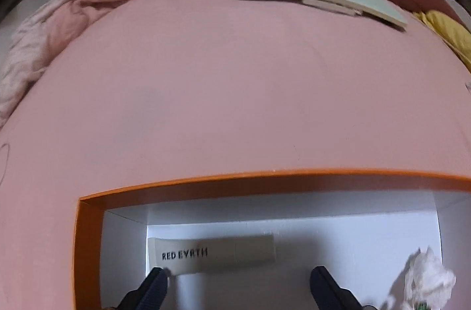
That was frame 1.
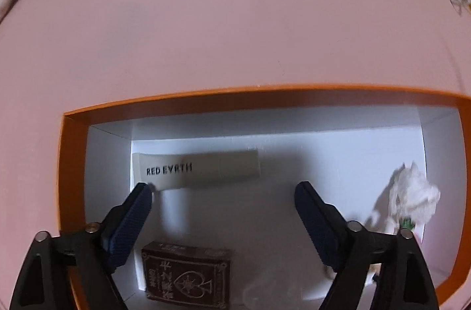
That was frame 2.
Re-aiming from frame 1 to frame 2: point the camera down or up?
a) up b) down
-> b)
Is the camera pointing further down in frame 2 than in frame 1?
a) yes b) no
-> a)
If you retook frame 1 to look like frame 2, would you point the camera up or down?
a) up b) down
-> b)
